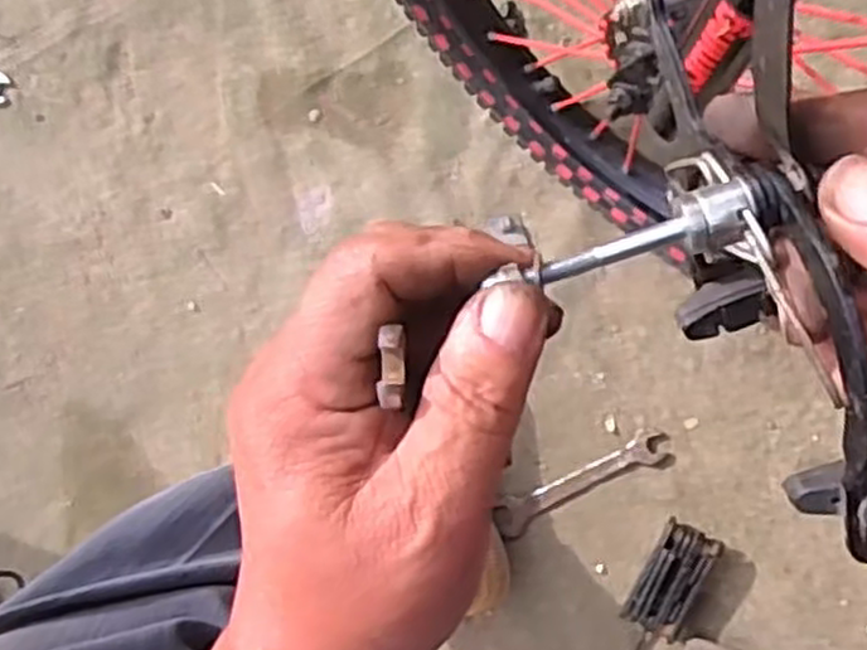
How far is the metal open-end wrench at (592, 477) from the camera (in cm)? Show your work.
Opposite edges: (495, 526), (669, 440)
Physical size parallel to the image plane: about 15.4 cm
Apparent size = sqrt((669 - 495)^2 + (526 - 440)^2) = 194 px
Focal length: about 920 px
Depth = focal length * physical size / apparent size = 920 * 15.4 / 194 = 73.0 cm
